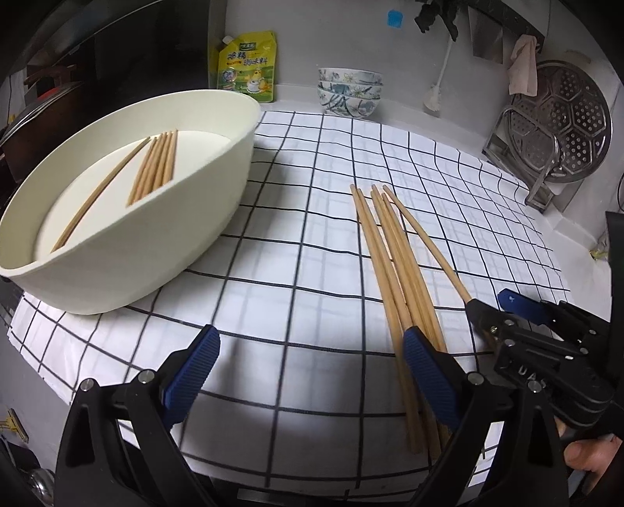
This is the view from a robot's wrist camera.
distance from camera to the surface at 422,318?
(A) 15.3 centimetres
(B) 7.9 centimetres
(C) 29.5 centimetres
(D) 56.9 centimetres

A

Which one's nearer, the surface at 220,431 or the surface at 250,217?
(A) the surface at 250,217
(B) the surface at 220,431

B

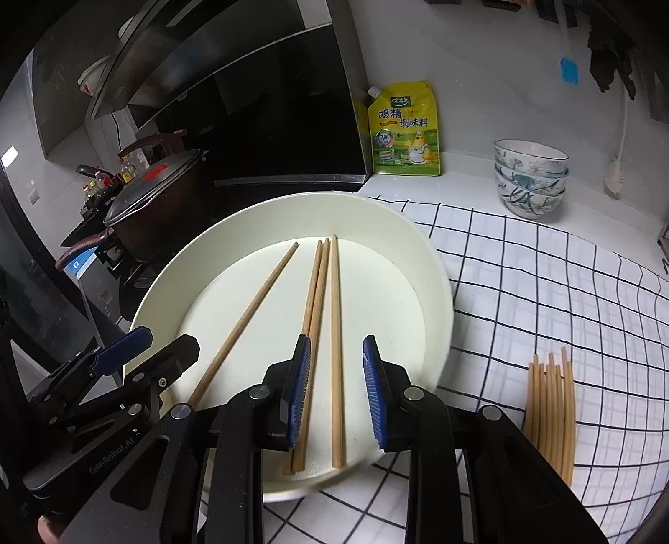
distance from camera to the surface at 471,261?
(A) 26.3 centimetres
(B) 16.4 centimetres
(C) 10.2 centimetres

A

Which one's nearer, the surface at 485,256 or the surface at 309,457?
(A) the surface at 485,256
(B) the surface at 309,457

B

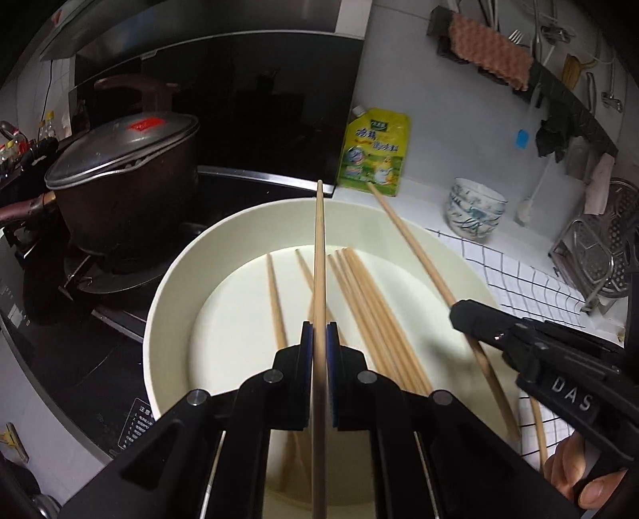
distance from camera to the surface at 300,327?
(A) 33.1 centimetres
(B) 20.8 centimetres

B

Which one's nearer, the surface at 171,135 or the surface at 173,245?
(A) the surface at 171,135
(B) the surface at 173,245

A

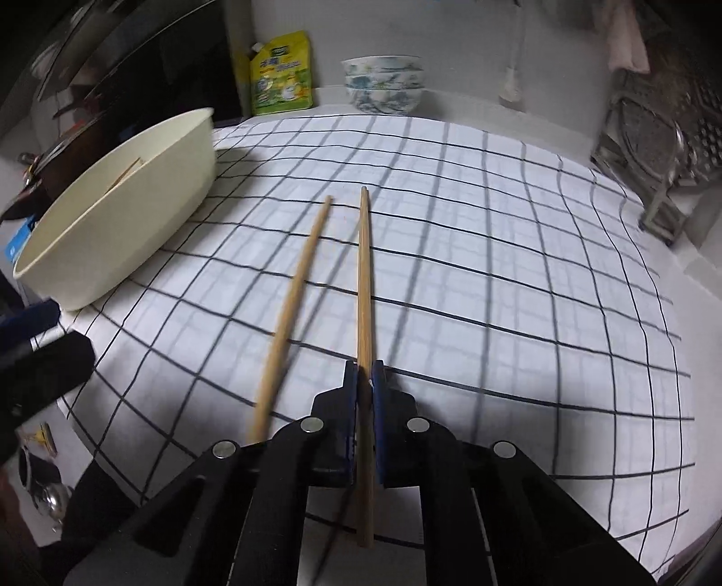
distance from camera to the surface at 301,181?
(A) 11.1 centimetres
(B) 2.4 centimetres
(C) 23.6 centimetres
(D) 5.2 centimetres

C

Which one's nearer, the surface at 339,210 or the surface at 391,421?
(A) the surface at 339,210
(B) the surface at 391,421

B

